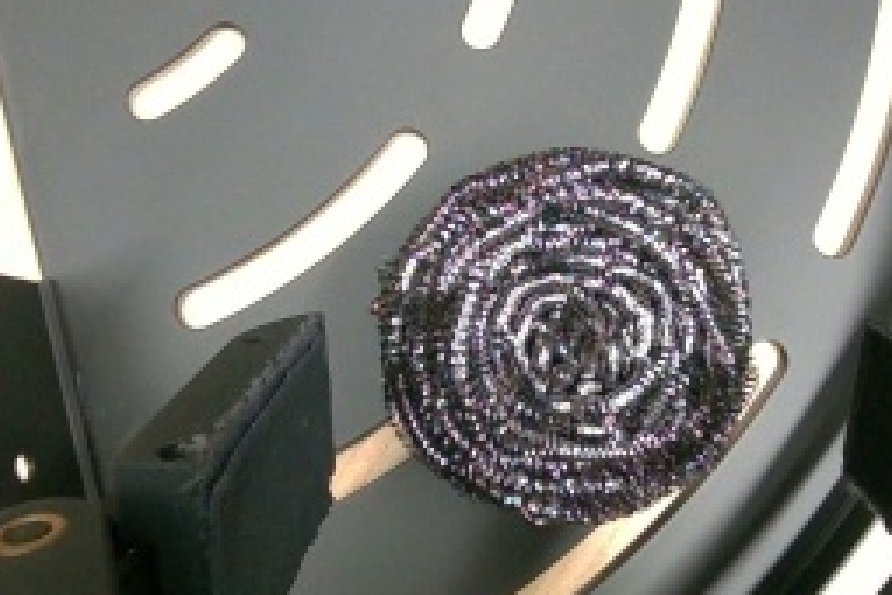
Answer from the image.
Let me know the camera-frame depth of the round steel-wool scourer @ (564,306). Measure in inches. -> About 4.2 inches
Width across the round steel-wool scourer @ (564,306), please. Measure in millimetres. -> About 54 millimetres
